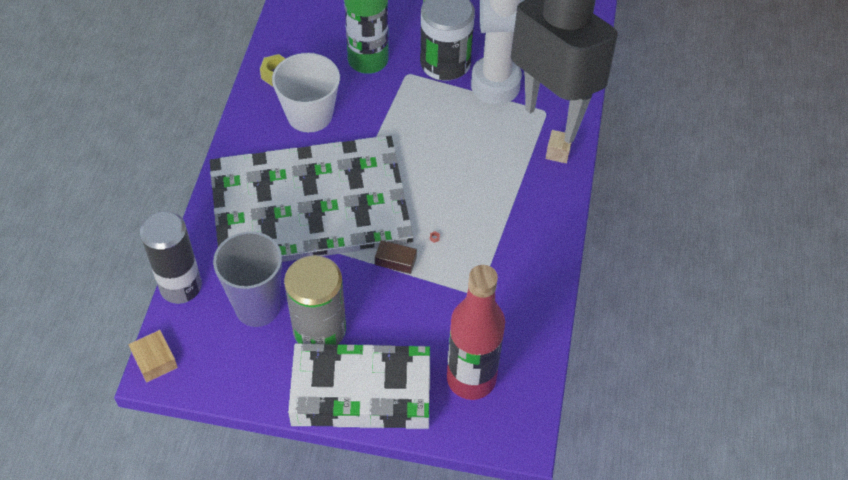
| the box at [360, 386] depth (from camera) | 1.3 m |
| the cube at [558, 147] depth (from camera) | 1.5 m |
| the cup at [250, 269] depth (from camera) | 1.4 m |
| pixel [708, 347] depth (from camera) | 2.4 m |
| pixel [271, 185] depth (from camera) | 1.5 m |
